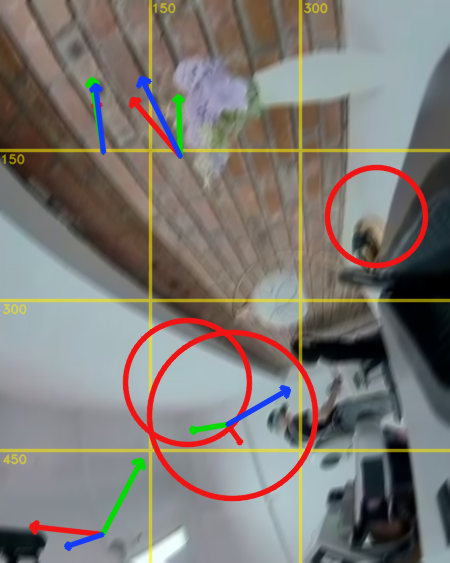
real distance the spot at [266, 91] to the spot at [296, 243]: 512 mm
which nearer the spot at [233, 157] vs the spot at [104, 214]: The spot at [233, 157]
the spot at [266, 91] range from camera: 235 mm
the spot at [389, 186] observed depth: 326 mm
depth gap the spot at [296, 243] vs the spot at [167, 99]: 356 mm
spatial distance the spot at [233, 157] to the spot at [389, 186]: 338 mm
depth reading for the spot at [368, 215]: 446 mm
